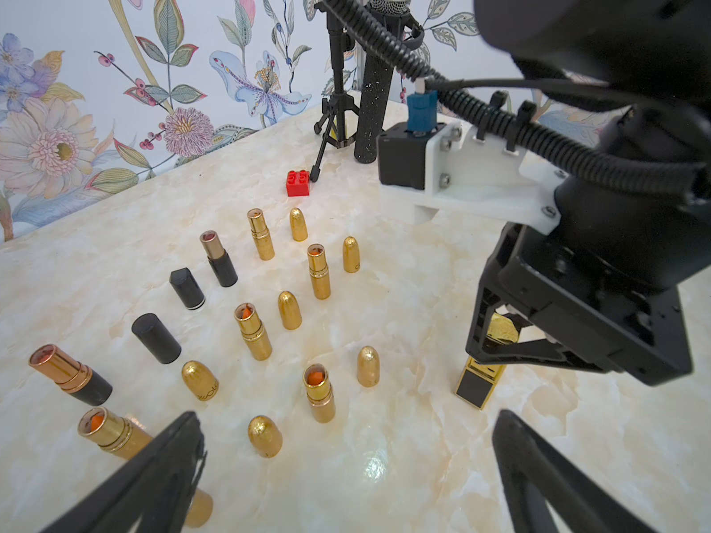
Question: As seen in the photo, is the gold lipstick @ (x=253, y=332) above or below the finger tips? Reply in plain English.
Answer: The gold lipstick @ (x=253, y=332) appears above the finger tips in the photo.

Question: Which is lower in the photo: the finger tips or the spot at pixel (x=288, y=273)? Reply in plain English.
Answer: The finger tips are lower in the photo.

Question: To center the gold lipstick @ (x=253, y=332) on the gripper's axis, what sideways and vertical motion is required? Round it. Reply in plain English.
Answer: Move 3 in left and 3 in down.

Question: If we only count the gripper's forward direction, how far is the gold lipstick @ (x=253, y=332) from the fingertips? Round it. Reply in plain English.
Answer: Approx. 5 in.

